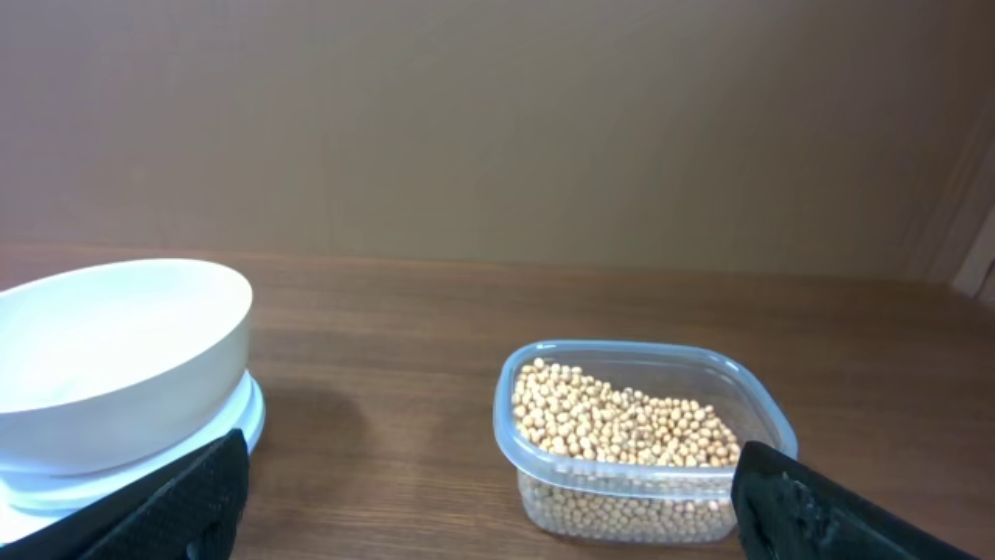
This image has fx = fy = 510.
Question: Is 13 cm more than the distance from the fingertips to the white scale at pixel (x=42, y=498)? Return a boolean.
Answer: false

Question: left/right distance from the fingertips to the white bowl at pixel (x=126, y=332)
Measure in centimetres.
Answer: left by 26.8 cm

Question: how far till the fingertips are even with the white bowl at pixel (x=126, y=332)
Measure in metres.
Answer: 0.241 m

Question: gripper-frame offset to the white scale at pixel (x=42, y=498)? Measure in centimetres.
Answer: left by 23.5 cm, down by 14.1 cm, forward by 11.6 cm

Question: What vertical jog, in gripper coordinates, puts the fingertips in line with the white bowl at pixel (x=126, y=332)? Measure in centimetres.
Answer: down by 11.4 cm

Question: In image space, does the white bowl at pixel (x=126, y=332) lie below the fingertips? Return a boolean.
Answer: false

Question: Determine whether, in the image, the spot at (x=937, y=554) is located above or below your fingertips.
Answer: below

